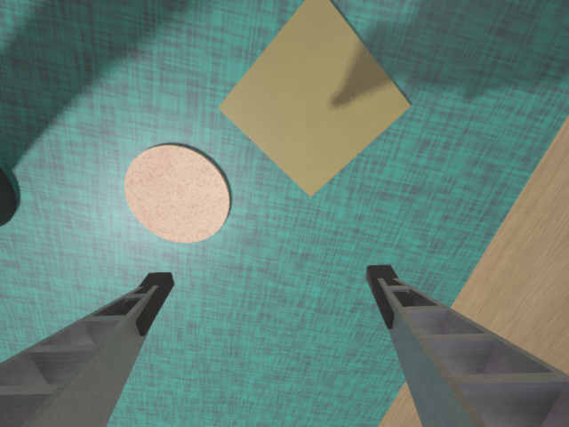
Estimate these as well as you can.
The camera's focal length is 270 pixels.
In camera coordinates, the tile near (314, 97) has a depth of 20.5 cm.
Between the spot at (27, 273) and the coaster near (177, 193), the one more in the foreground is the coaster near (177, 193).
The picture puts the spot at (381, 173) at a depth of 23.3 cm.
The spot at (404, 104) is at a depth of 20.6 cm.
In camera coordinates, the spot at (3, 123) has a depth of 22.1 cm.
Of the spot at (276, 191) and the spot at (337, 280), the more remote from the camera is the spot at (337, 280).
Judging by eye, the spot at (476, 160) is 22.7 cm from the camera.
